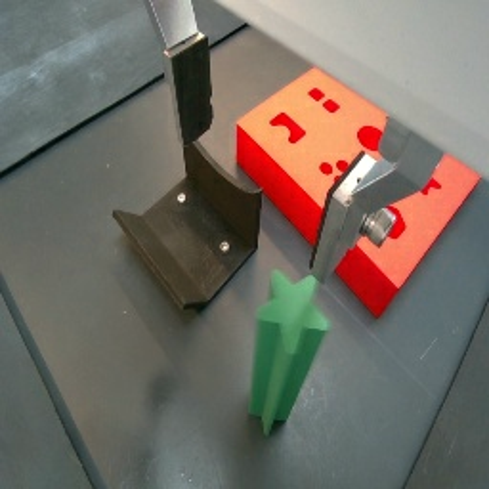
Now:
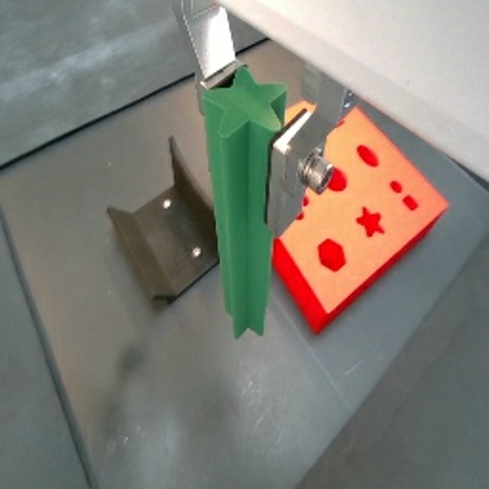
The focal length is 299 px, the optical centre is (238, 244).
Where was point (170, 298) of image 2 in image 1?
[201, 306]
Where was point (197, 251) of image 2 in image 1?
[225, 246]
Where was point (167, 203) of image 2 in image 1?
[181, 198]
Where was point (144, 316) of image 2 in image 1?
[171, 332]
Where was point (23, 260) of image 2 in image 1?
[16, 291]
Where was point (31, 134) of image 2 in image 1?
[12, 146]
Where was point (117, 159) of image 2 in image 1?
[116, 159]
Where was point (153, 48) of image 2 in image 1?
[144, 34]
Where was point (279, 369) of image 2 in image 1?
[343, 367]
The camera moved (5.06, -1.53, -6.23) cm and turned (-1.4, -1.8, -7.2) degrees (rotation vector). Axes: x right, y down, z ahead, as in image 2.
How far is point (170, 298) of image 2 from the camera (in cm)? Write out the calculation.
Match in image 1: (201, 306)
Lens distortion: small, but non-square pixels can throw off triangulation
Depth by eye: about 37.5 cm
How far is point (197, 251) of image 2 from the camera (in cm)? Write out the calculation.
Match in image 1: (225, 246)
Lens distortion: small
Without the rotation = (225, 246) rotated by (1.4, 1.8, 7.2) degrees = (235, 238)
Shift in x = 235 - 197 = 38 px
Pixels from centre = 235 - 238 = -3 px
Depth = (focal length * move right - pixels from centre * move ahead) / shift = (299 * 5.06 - (-3) * (-6.23)) / 38 = (1512.94 - 18.69) / 38 = 1494.25 / 38 = 39.3 cm
